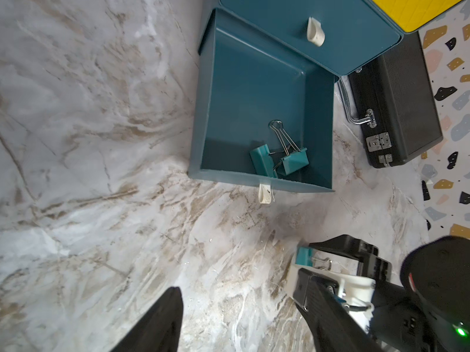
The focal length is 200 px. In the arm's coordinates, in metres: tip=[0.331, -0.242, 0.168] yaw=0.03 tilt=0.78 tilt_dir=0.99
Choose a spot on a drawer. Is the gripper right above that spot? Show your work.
Drawer: at (359, 34)
Where the gripper would land: (179, 247)
Error right in the image ≈ 0.140 m
Error up in the image ≈ 0.205 m
Image right, in the arm's axes = (cos(yaw), sin(yaw)) = (cos(0.03), sin(0.03)) = (1.000, 0.030)
Image up, in the arm's axes = (-sin(yaw), cos(yaw)) = (-0.030, 1.000)
Move = error right × image right + error up × image up = 0.140 × (1.000, 0.030) + 0.205 × (-0.030, 1.000) = (0.134, 0.209) m
Goal = tip + move = (0.331, -0.242) + (0.134, 0.209) = (0.465, -0.033) m
Distance to move = √(0.134² + 0.209²) = 0.248 m
Lined up (within 0.02 m)? 0.248 ≥ 0.02, so no
